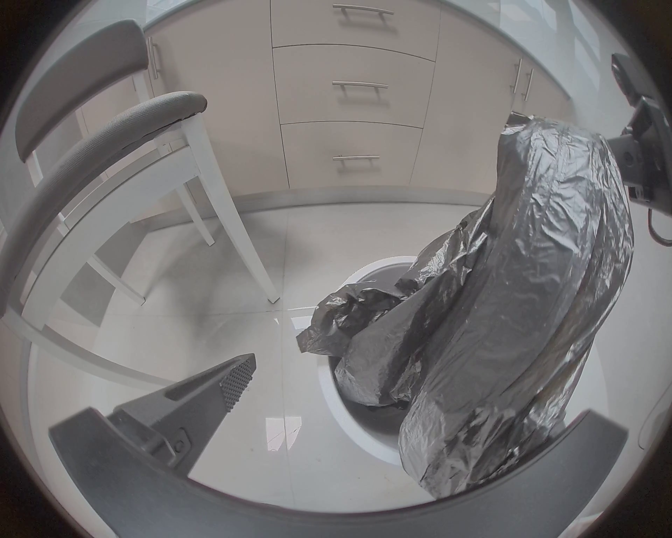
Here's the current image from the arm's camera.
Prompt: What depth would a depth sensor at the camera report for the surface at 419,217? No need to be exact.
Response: Along the camera's viewing axis, the surface at 419,217 is 70 cm out.

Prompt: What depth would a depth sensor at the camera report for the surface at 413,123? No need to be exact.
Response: Along the camera's viewing axis, the surface at 413,123 is 45 cm out.

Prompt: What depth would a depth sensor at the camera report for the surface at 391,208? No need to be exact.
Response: Along the camera's viewing axis, the surface at 391,208 is 73 cm out.

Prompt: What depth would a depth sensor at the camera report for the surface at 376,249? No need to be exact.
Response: Along the camera's viewing axis, the surface at 376,249 is 58 cm out.

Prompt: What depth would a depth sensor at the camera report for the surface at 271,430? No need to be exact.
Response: Along the camera's viewing axis, the surface at 271,430 is 28 cm out.

